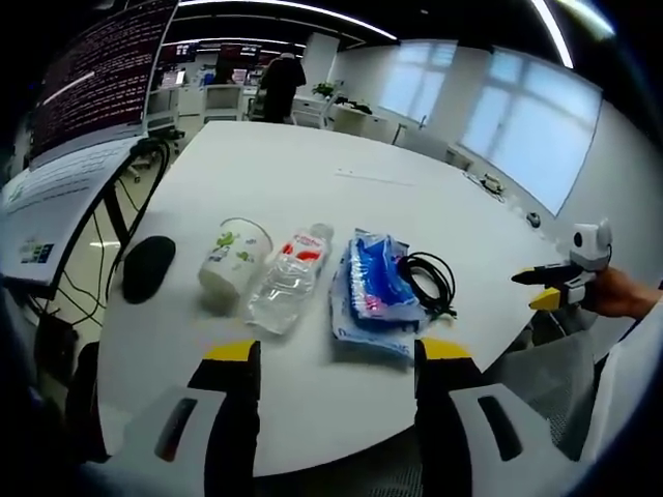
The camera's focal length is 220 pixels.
The camera is separated from the spot at pixel x=468, y=188 by 107cm.
From the viewpoint of this photo, the spot at pixel x=238, y=179 is 43cm away.
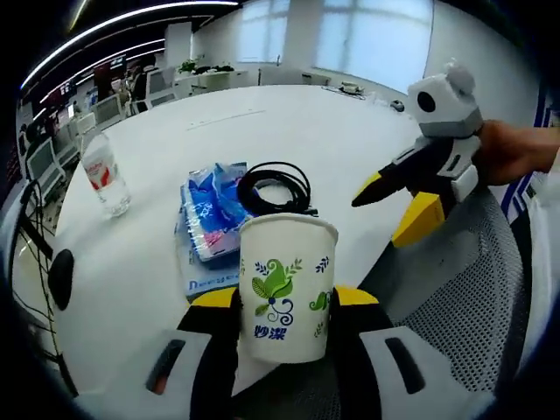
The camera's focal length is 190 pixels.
The camera is separated from the spot at pixel x=251, y=308 by 9cm.
From the viewpoint of this photo, the spot at pixel x=423, y=199 is 11cm away.
